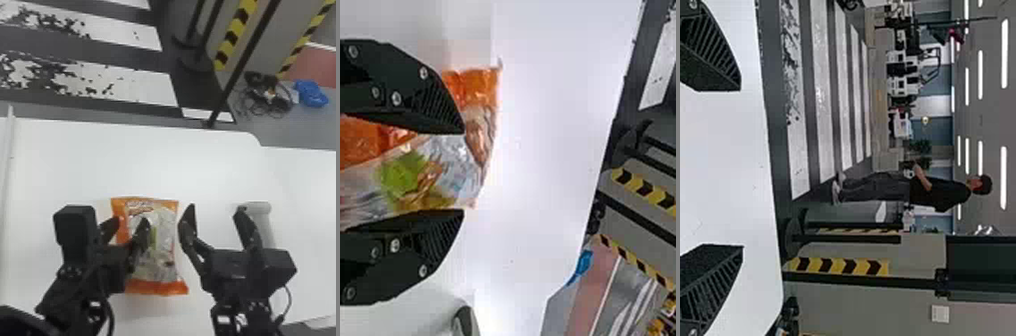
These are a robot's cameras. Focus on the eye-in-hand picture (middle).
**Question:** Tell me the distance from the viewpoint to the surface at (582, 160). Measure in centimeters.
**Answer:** ~53.9 cm

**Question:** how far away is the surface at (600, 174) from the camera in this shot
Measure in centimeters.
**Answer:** ~238.9 cm

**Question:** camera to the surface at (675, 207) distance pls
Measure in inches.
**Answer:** ~84.0 in

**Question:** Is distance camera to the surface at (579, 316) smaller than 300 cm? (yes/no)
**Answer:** No

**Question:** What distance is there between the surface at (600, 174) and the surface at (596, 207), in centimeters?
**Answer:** ~29.1 cm

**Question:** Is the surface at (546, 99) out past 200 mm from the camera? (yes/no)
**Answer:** Yes

